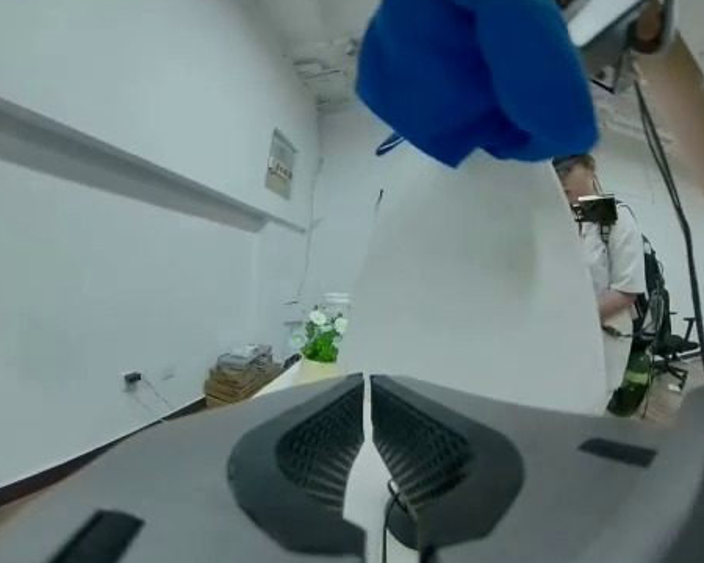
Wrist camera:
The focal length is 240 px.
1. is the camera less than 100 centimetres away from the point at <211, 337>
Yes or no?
no
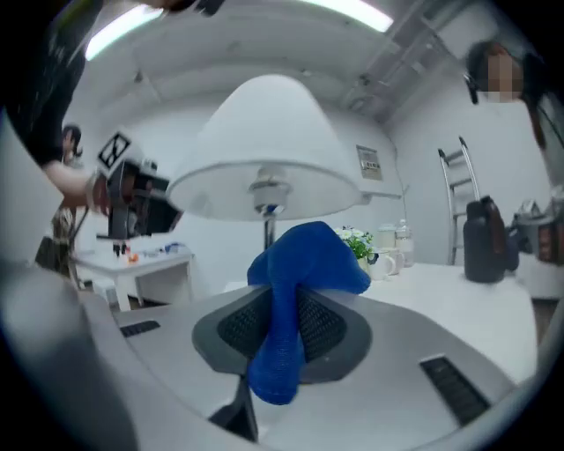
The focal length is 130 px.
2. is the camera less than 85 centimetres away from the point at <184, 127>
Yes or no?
no
